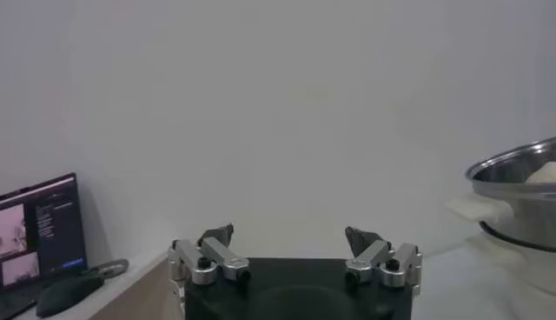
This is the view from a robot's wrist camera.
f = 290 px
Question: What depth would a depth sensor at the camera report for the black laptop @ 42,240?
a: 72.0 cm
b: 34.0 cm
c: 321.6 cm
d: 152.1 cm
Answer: a: 72.0 cm

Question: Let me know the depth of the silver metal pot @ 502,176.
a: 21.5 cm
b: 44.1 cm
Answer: b: 44.1 cm

